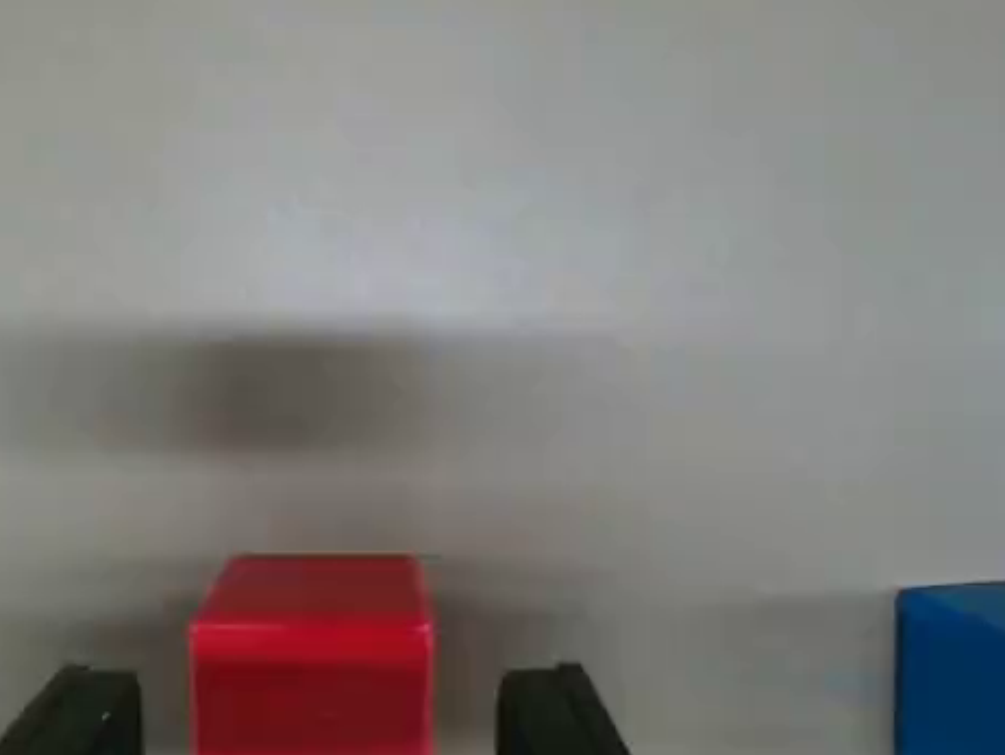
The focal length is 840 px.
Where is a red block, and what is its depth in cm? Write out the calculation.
Position in the image: (309, 699)
Edges: (190, 700), (431, 700)
Apparent span = 431 − 190 = 241 px
Actual span ≈ 4.9 cm
Depth = focal length × actual span / apparent span = 840 × 4.9 / 241 = 17.1 cm
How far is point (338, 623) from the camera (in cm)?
17.0
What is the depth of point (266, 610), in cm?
17.7
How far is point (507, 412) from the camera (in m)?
0.21
